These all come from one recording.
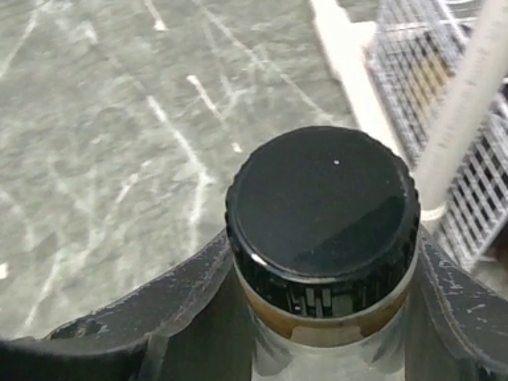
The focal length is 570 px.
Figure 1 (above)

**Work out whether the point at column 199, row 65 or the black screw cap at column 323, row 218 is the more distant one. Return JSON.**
{"answer": "point at column 199, row 65"}

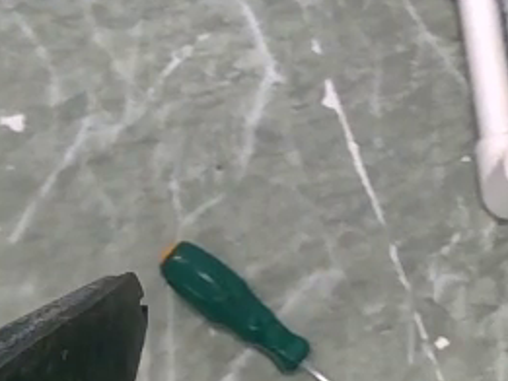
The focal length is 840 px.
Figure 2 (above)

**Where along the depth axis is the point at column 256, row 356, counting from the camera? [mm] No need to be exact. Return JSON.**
{"answer_mm": 441}

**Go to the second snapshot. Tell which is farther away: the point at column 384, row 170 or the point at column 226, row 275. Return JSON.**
{"answer": "point at column 384, row 170"}

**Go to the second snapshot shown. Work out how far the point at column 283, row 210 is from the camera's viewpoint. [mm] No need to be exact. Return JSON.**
{"answer_mm": 479}

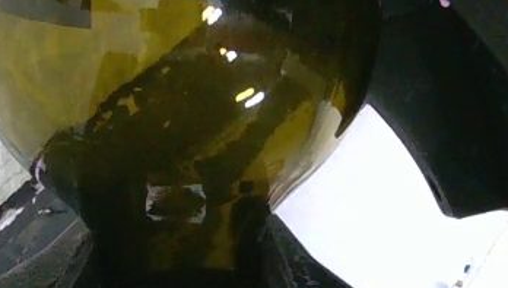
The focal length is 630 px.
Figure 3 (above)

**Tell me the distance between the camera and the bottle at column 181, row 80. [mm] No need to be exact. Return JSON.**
{"answer_mm": 85}

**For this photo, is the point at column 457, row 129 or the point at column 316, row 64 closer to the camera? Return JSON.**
{"answer": "point at column 316, row 64"}

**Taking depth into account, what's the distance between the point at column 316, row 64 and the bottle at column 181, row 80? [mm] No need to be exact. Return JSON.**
{"answer_mm": 21}

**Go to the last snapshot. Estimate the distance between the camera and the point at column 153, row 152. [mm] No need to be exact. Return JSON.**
{"answer_mm": 90}

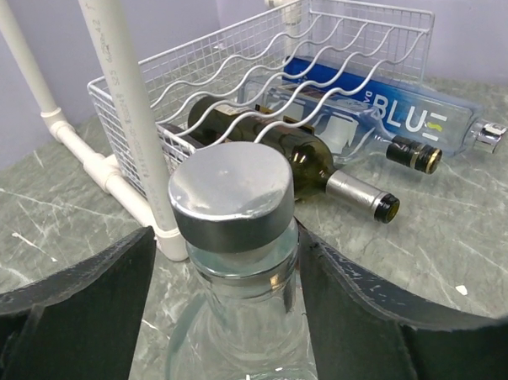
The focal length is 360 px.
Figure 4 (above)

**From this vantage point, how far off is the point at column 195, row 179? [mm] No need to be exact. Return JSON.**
{"answer_mm": 94}

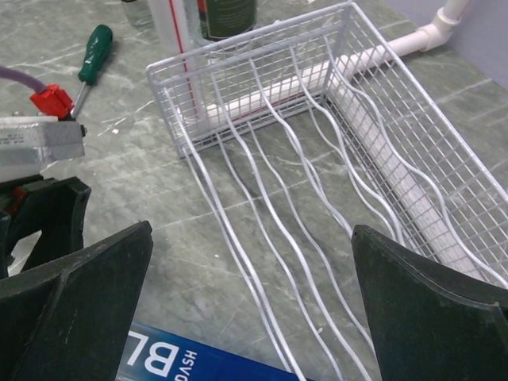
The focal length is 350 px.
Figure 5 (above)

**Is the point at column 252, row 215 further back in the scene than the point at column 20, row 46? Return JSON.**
{"answer": false}

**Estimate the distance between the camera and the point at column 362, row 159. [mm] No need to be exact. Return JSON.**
{"answer_mm": 417}

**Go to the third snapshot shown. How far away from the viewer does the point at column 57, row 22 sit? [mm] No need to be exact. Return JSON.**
{"answer_mm": 84}

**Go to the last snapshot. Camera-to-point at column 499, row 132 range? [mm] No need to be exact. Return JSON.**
{"answer_mm": 445}

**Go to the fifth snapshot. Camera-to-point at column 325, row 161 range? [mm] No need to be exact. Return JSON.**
{"answer_mm": 419}

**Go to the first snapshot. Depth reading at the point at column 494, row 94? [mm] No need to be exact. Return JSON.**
{"answer_mm": 273}

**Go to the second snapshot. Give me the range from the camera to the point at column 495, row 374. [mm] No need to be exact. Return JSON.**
{"answer_mm": 455}

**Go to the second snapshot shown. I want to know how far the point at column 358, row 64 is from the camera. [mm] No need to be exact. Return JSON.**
{"answer_mm": 532}

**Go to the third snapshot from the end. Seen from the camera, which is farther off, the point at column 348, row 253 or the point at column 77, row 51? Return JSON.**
{"answer": "point at column 348, row 253"}

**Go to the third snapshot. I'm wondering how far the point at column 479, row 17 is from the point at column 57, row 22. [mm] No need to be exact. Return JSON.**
{"answer_mm": 53}

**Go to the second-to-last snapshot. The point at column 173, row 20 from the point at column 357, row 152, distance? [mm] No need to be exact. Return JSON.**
{"answer_mm": 522}

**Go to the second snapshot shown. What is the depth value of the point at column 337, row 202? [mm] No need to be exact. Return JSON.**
{"answer_mm": 487}

